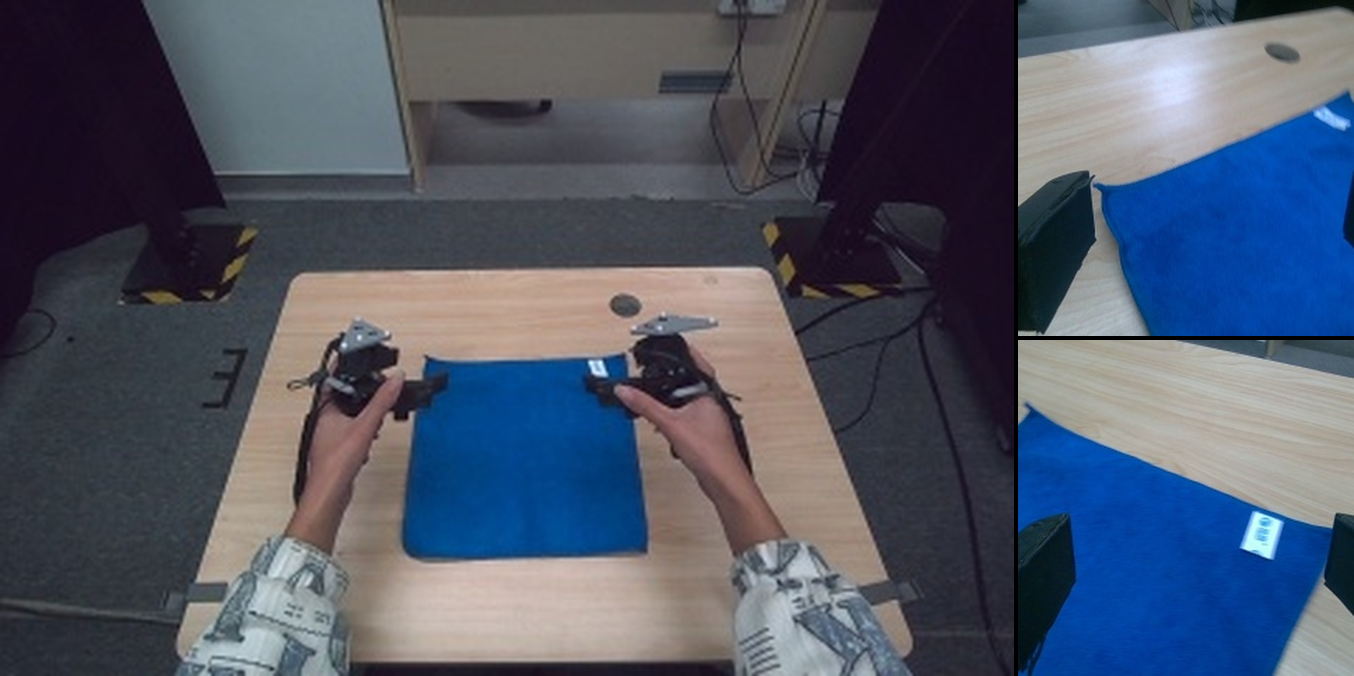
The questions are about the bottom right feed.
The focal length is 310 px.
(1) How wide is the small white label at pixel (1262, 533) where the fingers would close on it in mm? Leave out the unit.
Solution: 21
